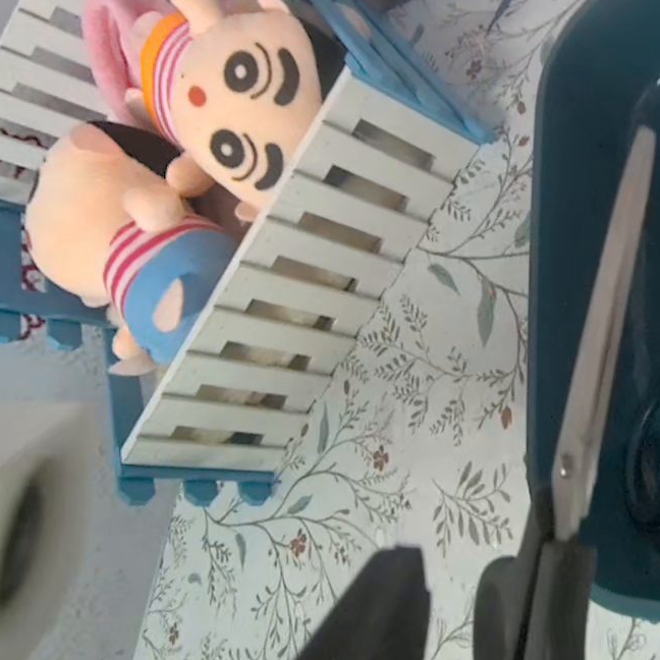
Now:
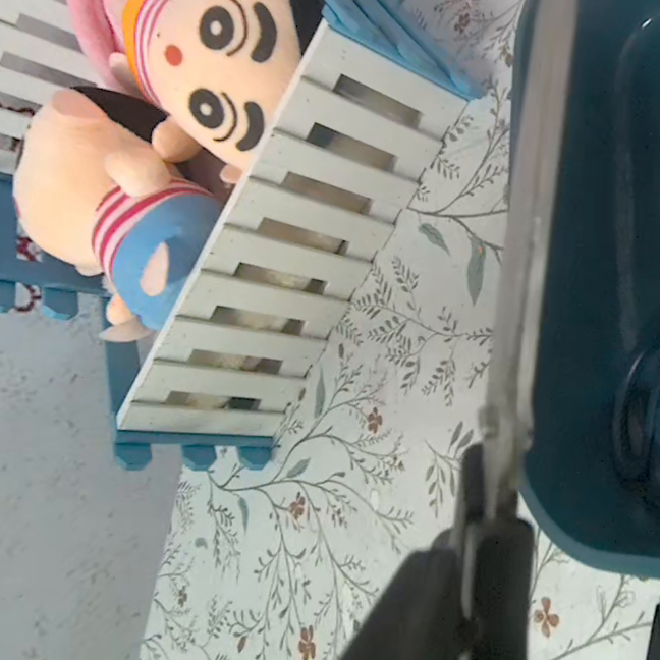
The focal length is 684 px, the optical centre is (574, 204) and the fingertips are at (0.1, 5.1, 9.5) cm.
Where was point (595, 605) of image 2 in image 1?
[606, 648]
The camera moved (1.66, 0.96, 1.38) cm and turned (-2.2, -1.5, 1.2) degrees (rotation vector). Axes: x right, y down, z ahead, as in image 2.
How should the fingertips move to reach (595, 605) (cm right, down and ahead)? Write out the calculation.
Match in image 1: (606, 648)
Lens distortion: small
Corrected for the turn = (606, 648) rotated by (2.2, 1.5, -1.2) degrees = (632, 611)
Shift in x = 632 - 595 = 37 px
Pixels from centre = 632 - 574 = 58 px
Depth = (focal length * move right - pixels from centre * move ahead) / shift = (684 * 1.66 - 58 * 1.38) / 37 = (1135.44 - 80.04) / 37 = 1055.4 / 37 = 28.5 cm
Right of the camera: about 0.9 cm
Down from the camera: about 15.6 cm
From the fingertips = (right, down, depth) - fingertips = (0.9, 15.6, 28.5) - (0.1, 5.1, 9.5) = (0.8, 10.5, 19.0) cm
Between the fingers? no
